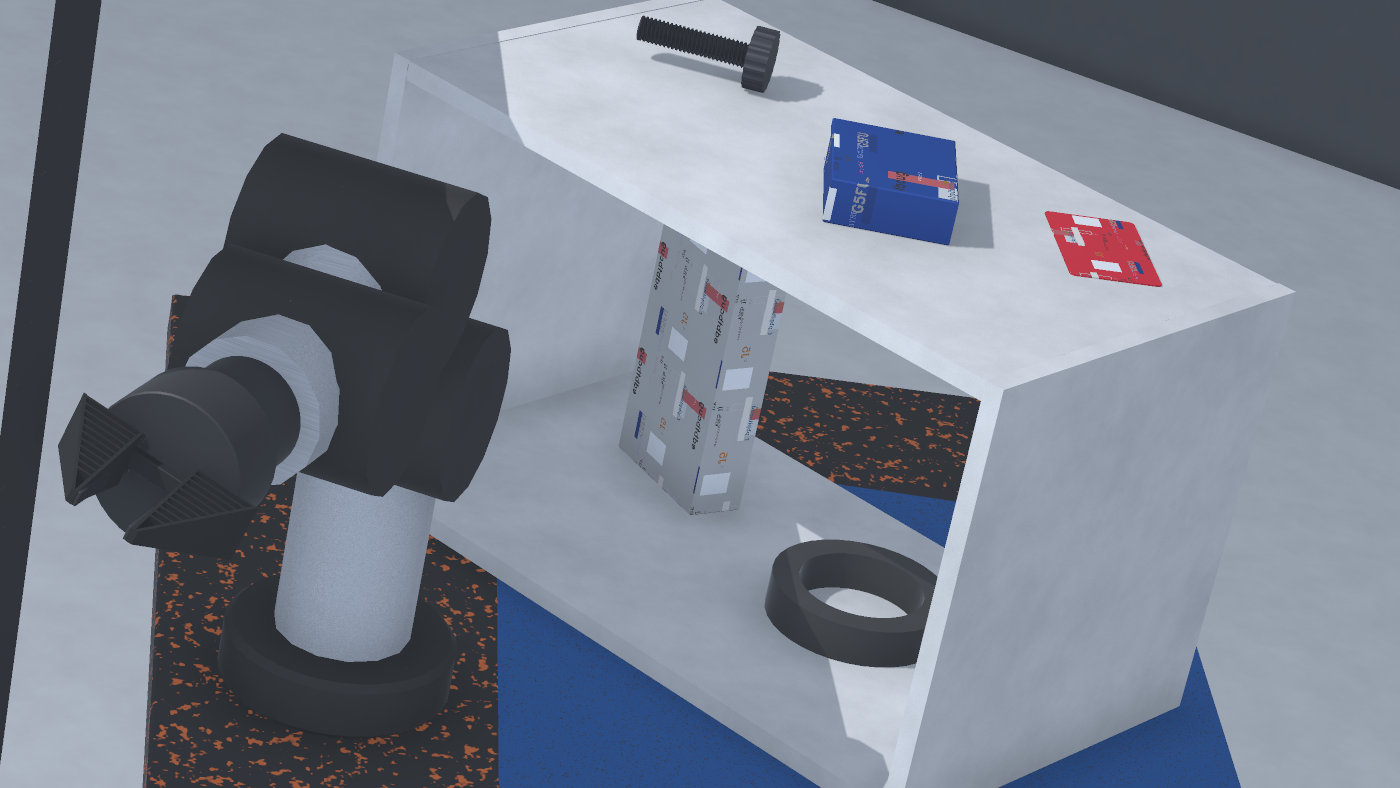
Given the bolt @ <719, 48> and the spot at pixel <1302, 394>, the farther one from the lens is the spot at pixel <1302, 394>.
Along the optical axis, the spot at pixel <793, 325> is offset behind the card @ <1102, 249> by 260 centimetres.
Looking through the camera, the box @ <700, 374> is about 246 centimetres away.
